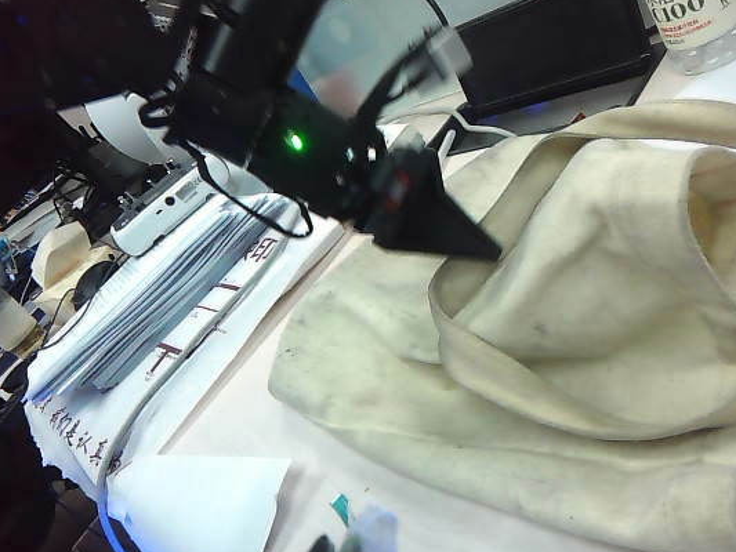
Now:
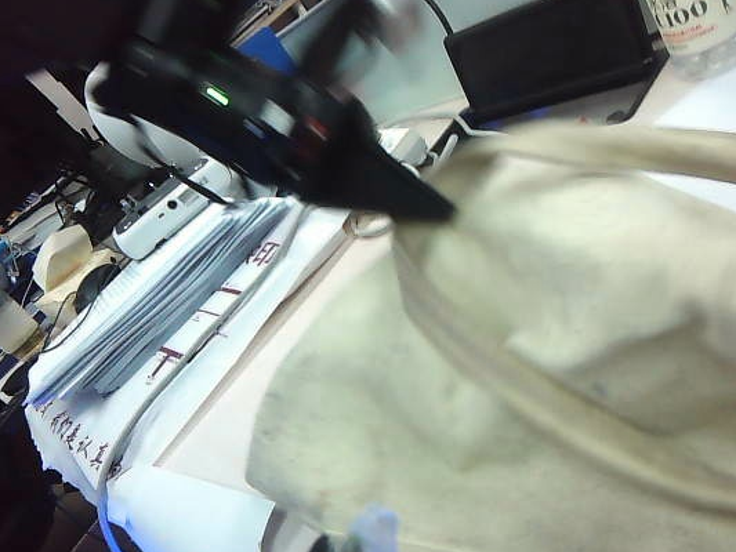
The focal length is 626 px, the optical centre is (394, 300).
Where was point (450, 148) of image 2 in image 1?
[449, 143]
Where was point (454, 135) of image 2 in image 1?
[452, 131]
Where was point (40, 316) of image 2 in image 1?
[39, 313]
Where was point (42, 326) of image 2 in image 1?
[40, 323]
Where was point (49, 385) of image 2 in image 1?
[48, 382]
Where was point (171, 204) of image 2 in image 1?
[169, 201]
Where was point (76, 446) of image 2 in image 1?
[76, 442]
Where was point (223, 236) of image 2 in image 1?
[220, 232]
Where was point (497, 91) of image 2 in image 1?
[496, 87]
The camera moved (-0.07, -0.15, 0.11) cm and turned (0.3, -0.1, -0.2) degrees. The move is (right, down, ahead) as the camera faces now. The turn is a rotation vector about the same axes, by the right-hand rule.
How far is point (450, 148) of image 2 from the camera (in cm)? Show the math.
In image 1: (449, 143)
Lens distortion: small
With the camera's turn undone = (449, 143) rotated by (-0.3, 0.1, 0.2) degrees = (451, 147)
Shift in x = 451 - 450 = 1 px, too small to triangulate
Estimated depth ≈ 71.2 cm
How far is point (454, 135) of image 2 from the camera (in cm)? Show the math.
In image 1: (452, 131)
Lens distortion: small
With the camera's turn undone = (452, 131) rotated by (-0.3, 0.1, 0.2) degrees = (454, 135)
Shift in x = 454 - 454 = 0 px, too small to triangulate
Estimated depth ≈ 72.8 cm
